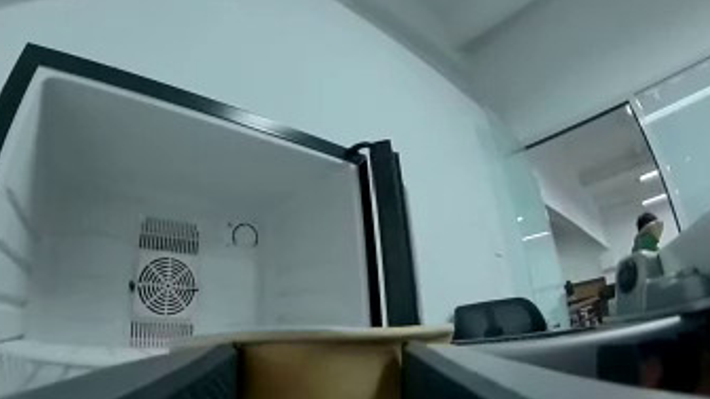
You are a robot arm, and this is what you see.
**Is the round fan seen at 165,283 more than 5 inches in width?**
No.

